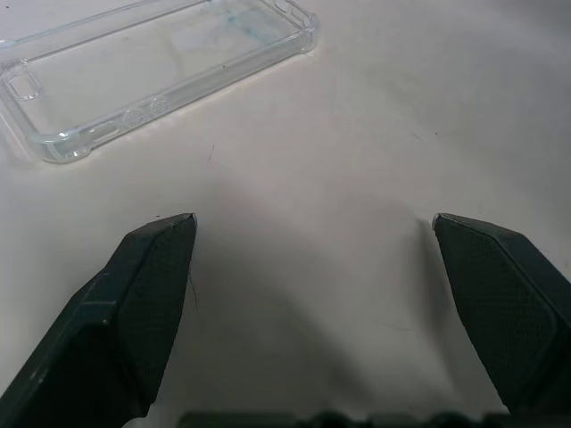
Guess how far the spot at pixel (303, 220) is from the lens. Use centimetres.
About 11.2 centimetres.
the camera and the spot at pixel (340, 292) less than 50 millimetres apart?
No.
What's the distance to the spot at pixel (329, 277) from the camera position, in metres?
About 0.102 metres.
